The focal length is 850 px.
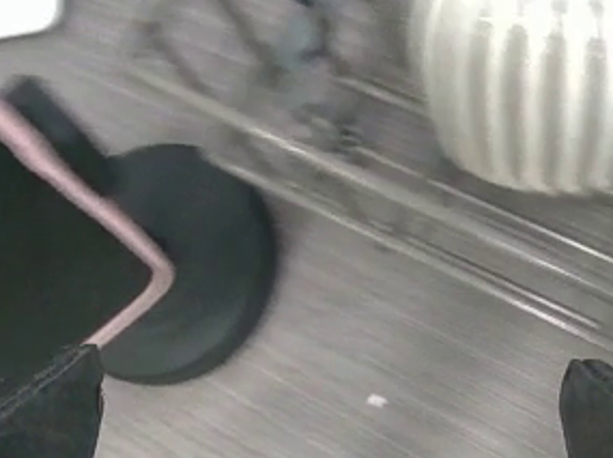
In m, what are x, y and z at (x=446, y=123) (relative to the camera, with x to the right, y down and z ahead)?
(0.045, -0.033, 0.270)

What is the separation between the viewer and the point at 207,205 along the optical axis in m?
0.38

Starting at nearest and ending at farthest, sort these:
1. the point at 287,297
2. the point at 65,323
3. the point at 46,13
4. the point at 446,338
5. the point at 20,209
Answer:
the point at 20,209 < the point at 65,323 < the point at 446,338 < the point at 287,297 < the point at 46,13

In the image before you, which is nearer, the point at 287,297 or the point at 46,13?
the point at 287,297

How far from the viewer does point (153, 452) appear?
37.2 cm

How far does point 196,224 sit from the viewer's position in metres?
0.38

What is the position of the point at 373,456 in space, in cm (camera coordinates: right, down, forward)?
(2.8, 9.5, 34.7)

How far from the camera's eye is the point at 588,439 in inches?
5.11

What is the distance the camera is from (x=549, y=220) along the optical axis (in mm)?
352

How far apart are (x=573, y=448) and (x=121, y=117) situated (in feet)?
1.07

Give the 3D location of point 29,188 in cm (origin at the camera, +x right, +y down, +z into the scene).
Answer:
(-6.8, -1.0, 21.1)

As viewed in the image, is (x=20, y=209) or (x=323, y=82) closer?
(x=20, y=209)

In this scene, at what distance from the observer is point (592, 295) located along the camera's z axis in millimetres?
341

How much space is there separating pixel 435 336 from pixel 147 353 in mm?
125

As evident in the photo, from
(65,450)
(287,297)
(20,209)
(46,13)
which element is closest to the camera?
(65,450)

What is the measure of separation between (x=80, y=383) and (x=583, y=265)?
10.07 inches

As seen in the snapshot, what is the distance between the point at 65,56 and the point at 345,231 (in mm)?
176

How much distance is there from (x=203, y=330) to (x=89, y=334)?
8.5 cm

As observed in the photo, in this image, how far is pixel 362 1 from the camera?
1.324ft

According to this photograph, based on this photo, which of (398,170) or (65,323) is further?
(398,170)

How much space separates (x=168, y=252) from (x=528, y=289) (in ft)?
0.52

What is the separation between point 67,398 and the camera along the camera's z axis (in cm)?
13.3

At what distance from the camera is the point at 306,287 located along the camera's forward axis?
0.37m
